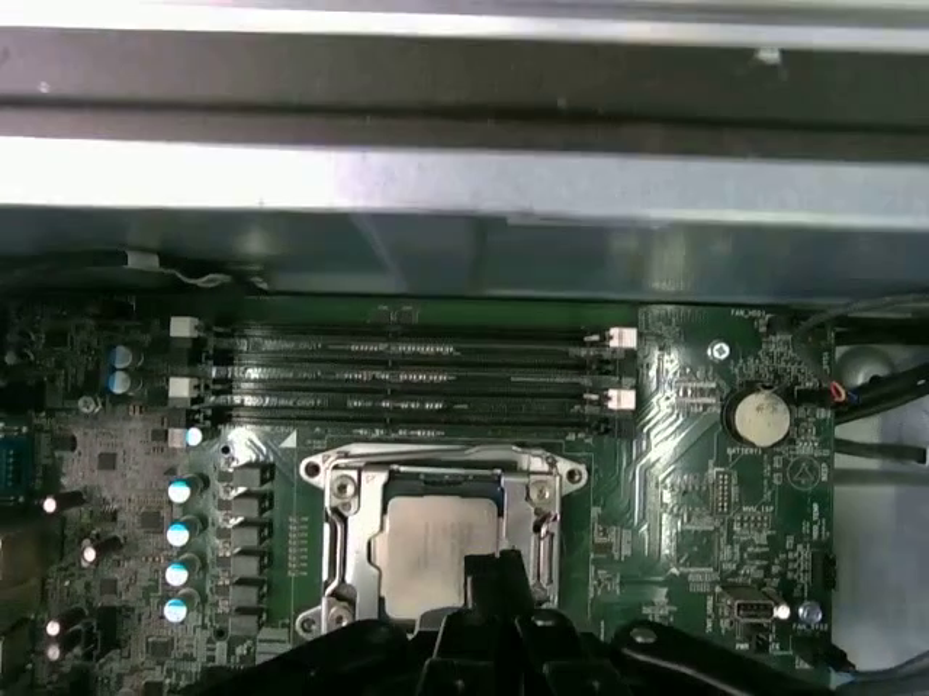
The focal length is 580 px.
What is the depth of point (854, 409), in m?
0.219
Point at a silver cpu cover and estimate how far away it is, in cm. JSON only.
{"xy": [411, 508], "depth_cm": 19.9}
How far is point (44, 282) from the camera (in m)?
0.180
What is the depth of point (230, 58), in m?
0.059
